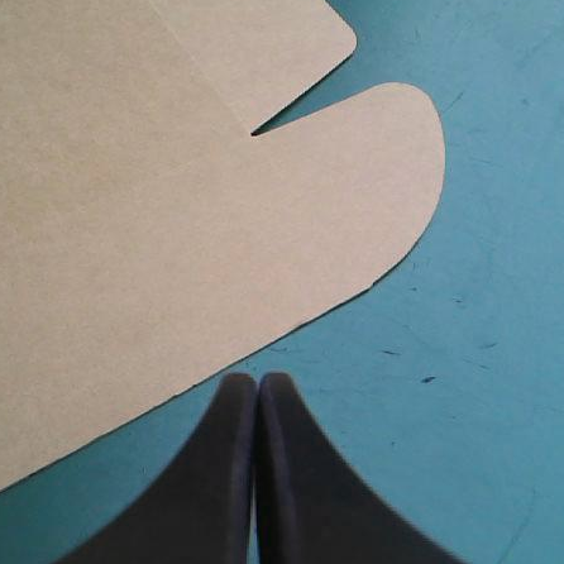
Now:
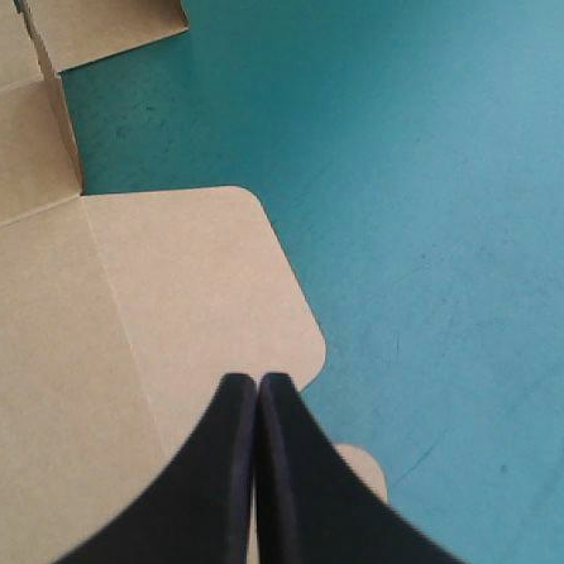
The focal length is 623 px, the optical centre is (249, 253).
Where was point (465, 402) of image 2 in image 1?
[484, 61]
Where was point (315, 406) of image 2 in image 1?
[354, 72]
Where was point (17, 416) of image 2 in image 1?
[68, 93]
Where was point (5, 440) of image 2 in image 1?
[60, 110]
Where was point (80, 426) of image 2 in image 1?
[134, 97]
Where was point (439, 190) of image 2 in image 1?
out of view
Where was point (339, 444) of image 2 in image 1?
[382, 95]
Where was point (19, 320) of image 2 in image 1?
[56, 25]
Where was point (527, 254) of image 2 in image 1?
out of view
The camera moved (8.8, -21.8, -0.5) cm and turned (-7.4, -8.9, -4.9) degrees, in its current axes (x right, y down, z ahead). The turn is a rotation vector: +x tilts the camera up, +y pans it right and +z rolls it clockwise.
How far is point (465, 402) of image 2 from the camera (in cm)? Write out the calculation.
Same point in image 1: (484, 61)
Lens distortion: small
Corrected for the turn = (484, 61) rotated by (7.4, 8.9, 4.9) degrees = (640, -23)
Shift in y = -23 - 402 = -425 px
Pixels from centre = -23 - 253 = -276 px
Depth = (focal length * move down - pixels from centre * move ahead) / shift = (623 * (-21.8) - (-276) * (-0.5)) / (-425) = (-13581.4 - 138) / (-425) = -13719.4 / (-425) = 32.3 cm
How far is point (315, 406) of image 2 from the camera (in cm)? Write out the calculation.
Same point in image 1: (354, 72)
Lens distortion: small
Corrected for the turn = (354, 72) rotated by (7.4, 8.9, 4.9) degrees = (485, -14)
Shift in y = -14 - 406 = -420 px
Pixels from centre = -14 - 253 = -267 px
Depth = (focal length * move down - pixels from centre * move ahead) / shift = (623 * (-21.8) - (-267) * (-0.5)) / (-420) = (-13581.4 - 133.5) / (-420) = -13714.9 / (-420) = 32.7 cm
